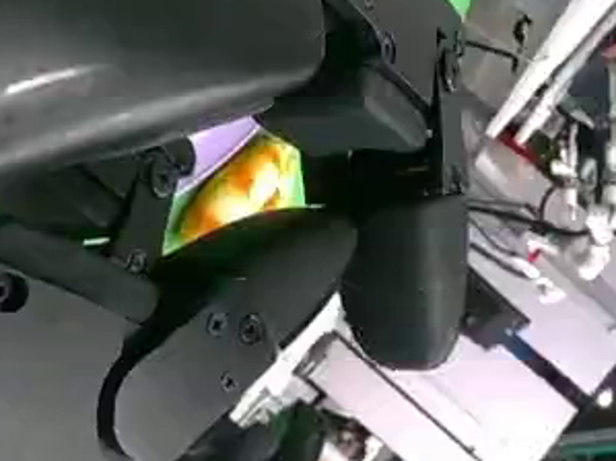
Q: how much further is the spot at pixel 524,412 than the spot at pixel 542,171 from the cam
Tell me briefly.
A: By about 71 centimetres.
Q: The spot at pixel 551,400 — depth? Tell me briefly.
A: Approximately 394 centimetres.
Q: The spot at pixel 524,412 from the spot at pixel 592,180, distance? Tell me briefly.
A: 144 centimetres or so.
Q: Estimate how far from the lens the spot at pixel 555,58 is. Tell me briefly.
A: It's roughly 147 centimetres from the lens.
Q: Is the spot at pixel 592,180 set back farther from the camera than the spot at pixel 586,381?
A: No
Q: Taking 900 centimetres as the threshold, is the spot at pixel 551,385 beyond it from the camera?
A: No
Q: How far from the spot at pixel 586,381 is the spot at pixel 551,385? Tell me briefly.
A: approx 20 centimetres
